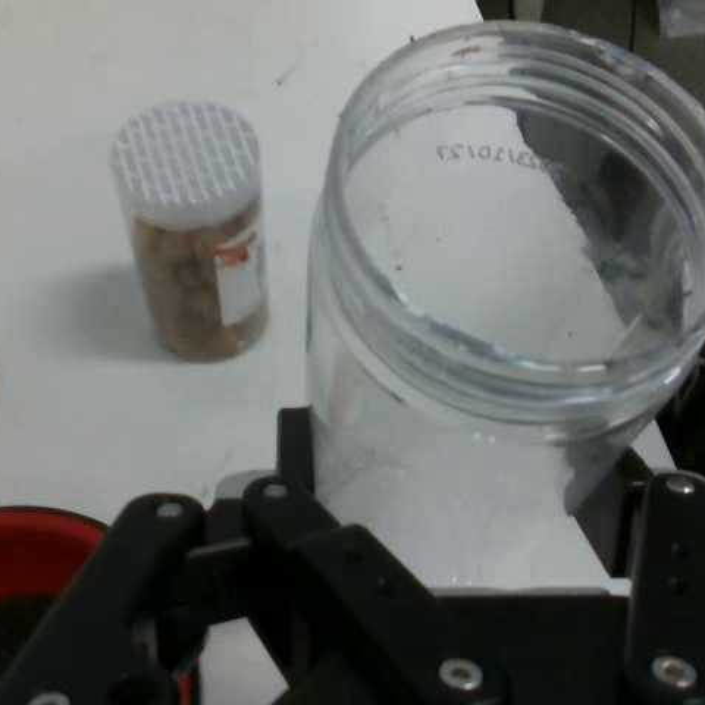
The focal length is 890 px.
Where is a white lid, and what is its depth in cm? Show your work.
Position in the image: (185, 157)
Edge pixels: (112, 165), (257, 165)
Size in pixels = 257 - 112 = 145 px
Real size ≈ 6.1 cm
Depth = focal length * real size / size in pixels = 890 * 6.1 / 145 = 37.4 cm
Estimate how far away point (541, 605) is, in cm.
11.7
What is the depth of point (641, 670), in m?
0.097
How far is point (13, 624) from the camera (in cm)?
36.3
